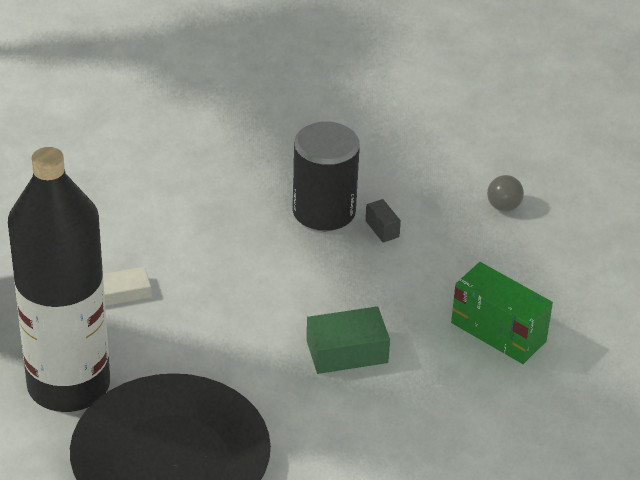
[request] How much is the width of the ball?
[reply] 0.04 m
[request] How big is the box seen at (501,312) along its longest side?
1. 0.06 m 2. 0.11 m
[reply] 2
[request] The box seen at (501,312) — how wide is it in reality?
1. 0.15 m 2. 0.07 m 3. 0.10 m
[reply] 2
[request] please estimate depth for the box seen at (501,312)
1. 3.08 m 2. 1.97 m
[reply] 2
